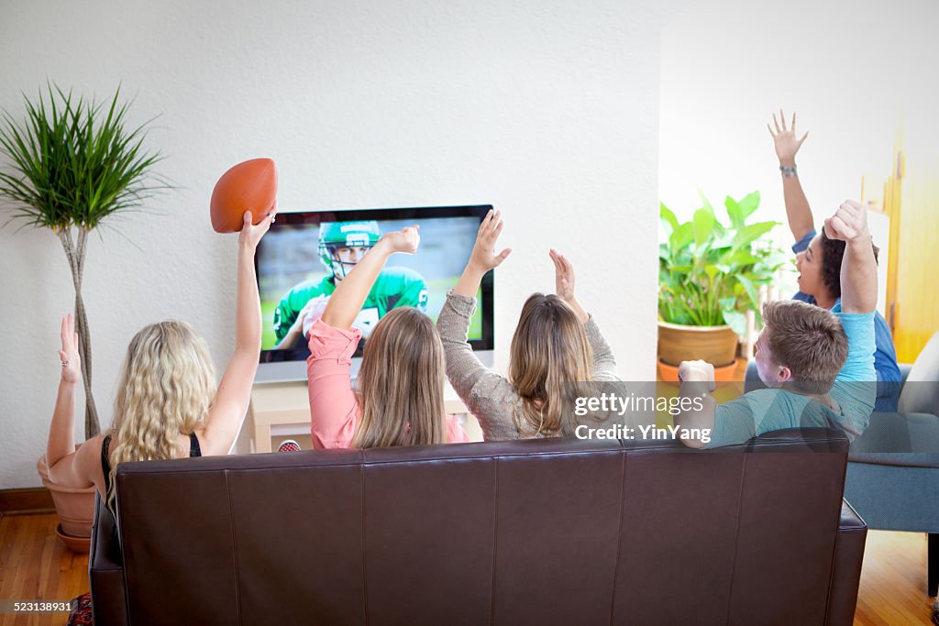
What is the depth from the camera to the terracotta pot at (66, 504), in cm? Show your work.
Edge pixels: (43, 456), (73, 550)
Actual size parallel to the image plane ~ 35.1 cm
Apparent size = sqrt((73 - 43)**2 + (550 - 456)**2) = 99 px
Focal length ~ 890 px
Depth = focal length * actual size / apparent size = 890 * 35.1 / 99 = 315.5 cm
